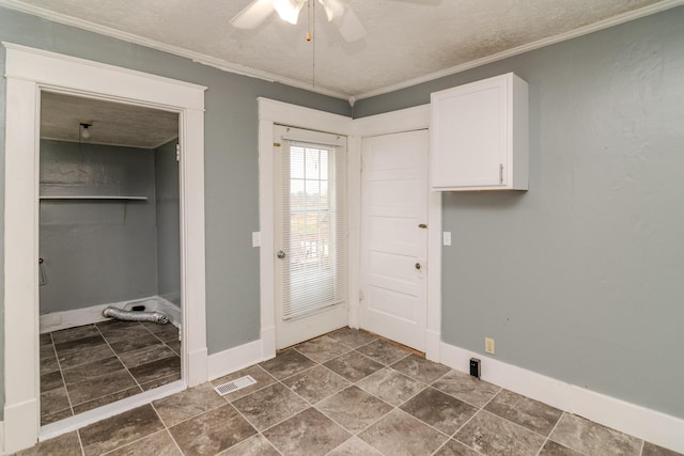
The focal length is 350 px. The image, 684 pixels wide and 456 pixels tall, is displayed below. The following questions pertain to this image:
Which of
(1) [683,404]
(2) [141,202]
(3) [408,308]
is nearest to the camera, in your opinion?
(1) [683,404]

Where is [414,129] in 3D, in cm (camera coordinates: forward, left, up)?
(328, -68, 93)

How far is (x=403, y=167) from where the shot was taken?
341cm

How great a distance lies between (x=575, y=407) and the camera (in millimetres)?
2336

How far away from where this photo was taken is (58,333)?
402cm

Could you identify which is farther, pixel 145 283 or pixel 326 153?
pixel 145 283

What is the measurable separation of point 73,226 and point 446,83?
15.2ft

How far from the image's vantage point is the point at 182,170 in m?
2.63

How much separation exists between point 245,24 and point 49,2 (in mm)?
1247

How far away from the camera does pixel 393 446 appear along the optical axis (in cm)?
204

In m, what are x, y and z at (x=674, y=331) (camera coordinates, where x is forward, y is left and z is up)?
(2.01, -1.93, -0.60)

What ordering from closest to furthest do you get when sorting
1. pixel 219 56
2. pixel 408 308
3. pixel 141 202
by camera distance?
pixel 219 56, pixel 408 308, pixel 141 202

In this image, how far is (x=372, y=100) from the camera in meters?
3.64

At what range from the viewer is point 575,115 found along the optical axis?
2.32 metres

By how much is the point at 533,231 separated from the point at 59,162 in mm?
5196

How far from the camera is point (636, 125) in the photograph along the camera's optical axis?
2.10 meters

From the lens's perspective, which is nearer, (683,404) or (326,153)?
(683,404)

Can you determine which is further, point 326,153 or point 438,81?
point 326,153

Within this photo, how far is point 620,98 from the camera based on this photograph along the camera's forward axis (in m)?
2.15

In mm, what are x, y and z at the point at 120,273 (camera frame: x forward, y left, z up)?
(4648, 2974, -616)

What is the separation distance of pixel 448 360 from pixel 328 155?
2280 millimetres

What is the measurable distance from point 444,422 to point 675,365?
54.2 inches

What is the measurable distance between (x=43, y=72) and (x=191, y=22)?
2.97 feet
